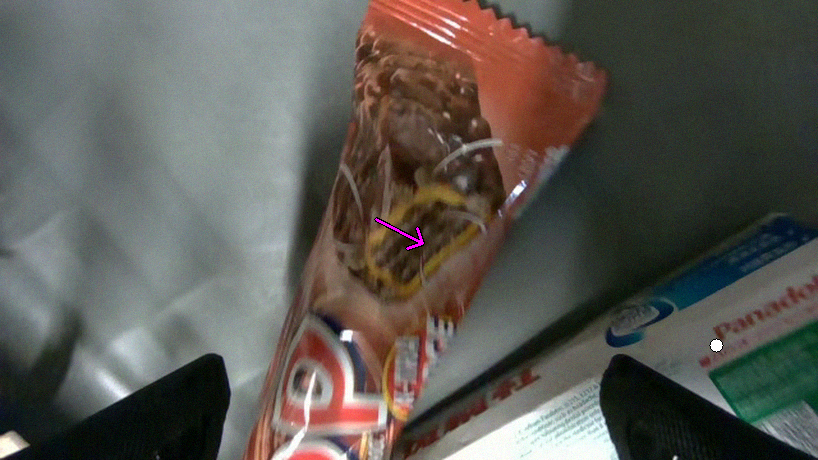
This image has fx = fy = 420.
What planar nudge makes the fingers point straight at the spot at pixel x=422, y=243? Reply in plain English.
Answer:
0.1 inches right and 1.2 inches up to line up with the spot at pixel x=422, y=243.
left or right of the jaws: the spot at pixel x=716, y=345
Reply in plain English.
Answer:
Right, that's it.
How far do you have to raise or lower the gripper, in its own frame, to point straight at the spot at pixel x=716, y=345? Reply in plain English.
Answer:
The spot at pixel x=716, y=345 is 0.5 inches up.
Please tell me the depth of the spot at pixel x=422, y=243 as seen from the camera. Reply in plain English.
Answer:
3.5 inches from the camera.
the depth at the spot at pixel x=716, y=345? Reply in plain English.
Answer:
About 3.5 inches.
